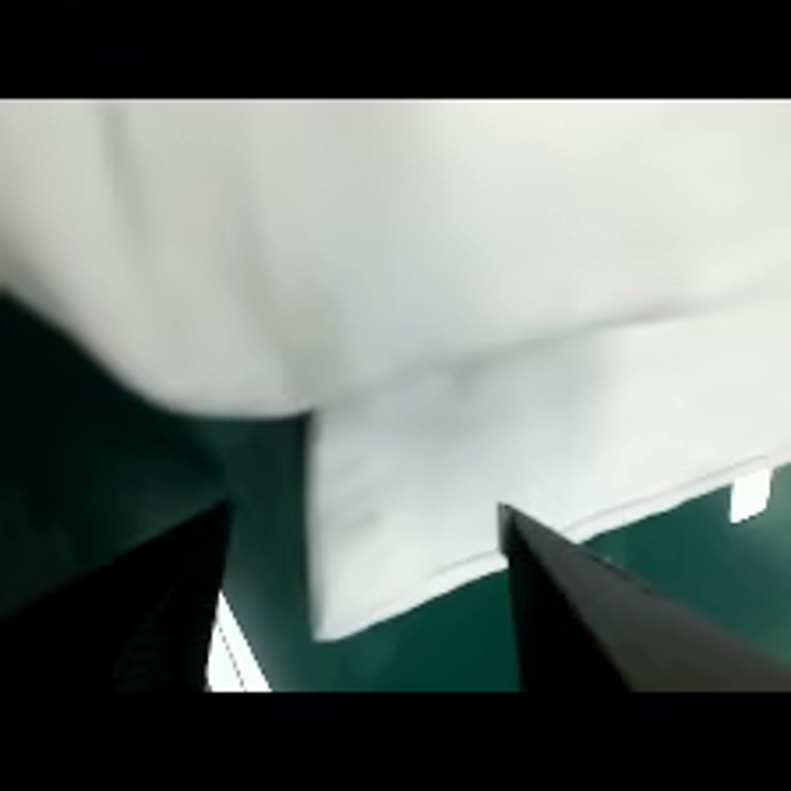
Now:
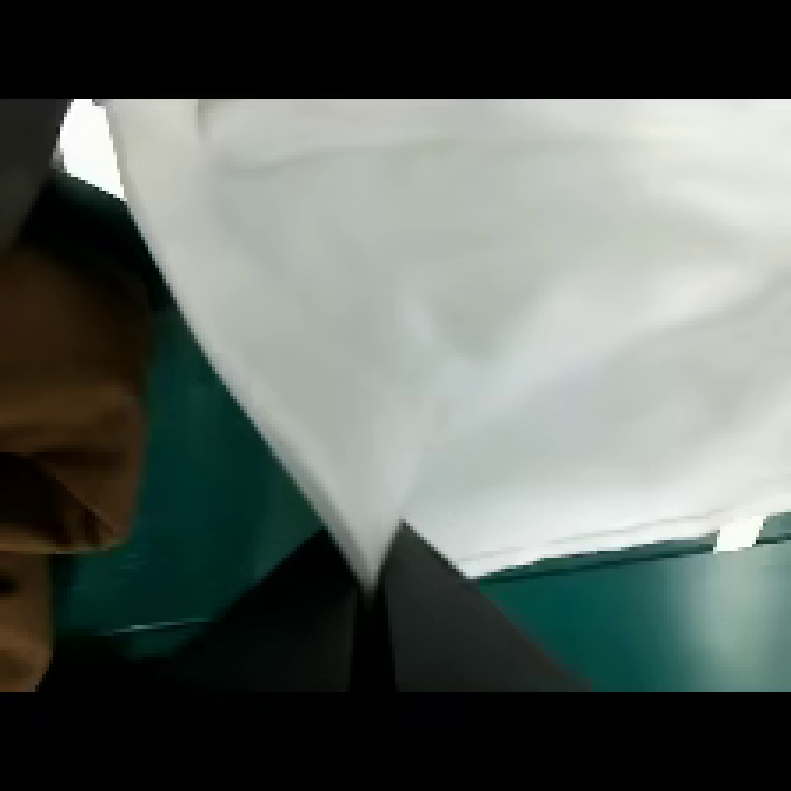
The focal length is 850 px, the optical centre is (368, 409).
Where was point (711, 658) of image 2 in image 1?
out of view
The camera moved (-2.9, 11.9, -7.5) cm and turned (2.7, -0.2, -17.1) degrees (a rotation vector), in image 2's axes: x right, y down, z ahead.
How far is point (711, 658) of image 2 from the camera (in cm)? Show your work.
Same point in image 1: out of view, so can't triangulate
Estimated depth: about 43.9 cm
